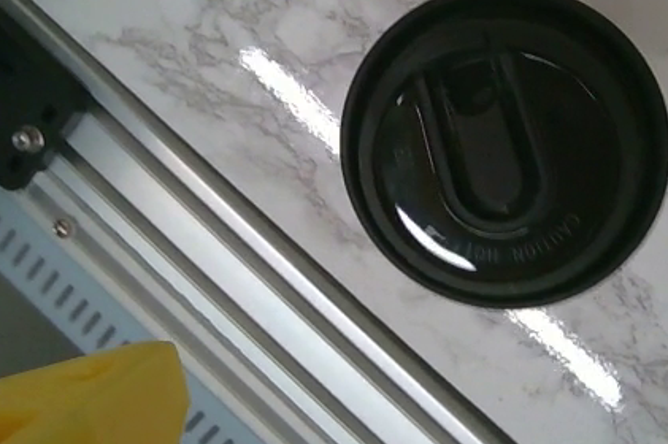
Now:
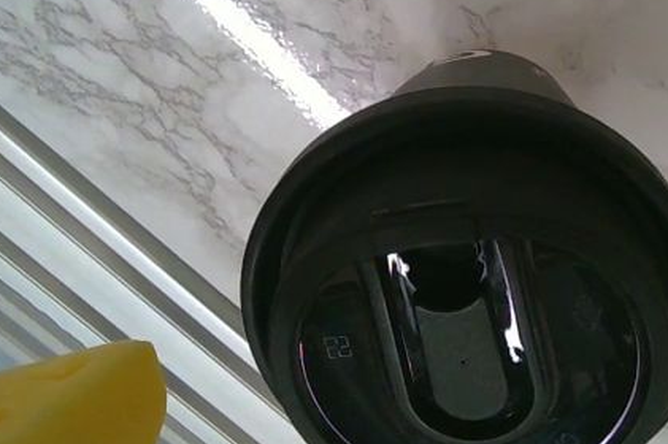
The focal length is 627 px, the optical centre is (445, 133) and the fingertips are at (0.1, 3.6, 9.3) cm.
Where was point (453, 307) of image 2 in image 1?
[478, 113]
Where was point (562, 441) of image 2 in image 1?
[567, 221]
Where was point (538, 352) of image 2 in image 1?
[539, 144]
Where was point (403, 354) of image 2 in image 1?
[447, 150]
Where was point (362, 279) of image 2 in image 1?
[416, 93]
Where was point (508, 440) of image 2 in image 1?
[527, 220]
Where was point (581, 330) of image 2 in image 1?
[567, 126]
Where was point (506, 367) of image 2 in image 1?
[519, 157]
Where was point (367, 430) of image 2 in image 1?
[427, 223]
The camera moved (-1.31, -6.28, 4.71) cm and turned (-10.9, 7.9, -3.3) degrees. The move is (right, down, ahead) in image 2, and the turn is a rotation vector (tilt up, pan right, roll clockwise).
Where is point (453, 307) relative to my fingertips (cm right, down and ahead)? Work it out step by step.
Same point in image 1: (478, 113)
Lens distortion: small
Without the rotation = (478, 113) rotated by (10.9, -7.9, 3.3) degrees = (396, -9)
Shift in y = -9 − 307 = -316 px
Pixels from centre = -9 − 133 = -142 px
Depth = (focal length × move down − pixels from centre × move ahead) / shift = (627 × (-6.28) − (-142) × 4.71) / (-316) = (-3937.56 − (-668.82)) / (-316) = -3268.74 / (-316) = 10.3 cm
Right of the camera = (x − centre x) × depth / focal length = (453 − 445) × 10.3 / 627 = 0.1 cm
Down from the camera = (y − centre y) × depth / focal length = (307 − 133) × 10.3 / 627 = 2.9 cm
From the fingertips = (right, down, depth) − fingertips = (0.1, 2.9, 10.3) − (0.1, 3.6, 9.3) = (0.0, -0.7, 1.0) cm
If I closed now, would that point be between the fingertips? maybe
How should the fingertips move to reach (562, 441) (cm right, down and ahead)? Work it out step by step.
Same point in image 1: (567, 221)
Lens distortion: small
Without the rotation = (567, 221) rotated by (10.9, -7.9, 3.3) degrees = (476, 105)
Shift in y = 105 − 441 = -336 px
Pixels from centre = 105 − 133 = -28 px
Depth = (focal length × move down − pixels from centre × move ahead) / shift = (627 × (-6.28) − (-28) × 4.71) / (-336) = (-3937.56 − (-131.88)) / (-336) = -3805.68 / (-336) = 11.3 cm
Right of the camera = (x − centre x) × depth / focal length = (562 − 445) × 11.3 / 627 = 2.1 cm
Down from the camera = (y − centre y) × depth / focal length = (441 − 133) × 11.3 / 627 = 5.6 cm
From the fingertips = (right, down, depth) − fingertips = (2.1, 5.6, 11.3) − (0.1, 3.6, 9.3) = (2.0, 2.0, 2.0) cm
If I closed now, would that point be between the fingertips? no
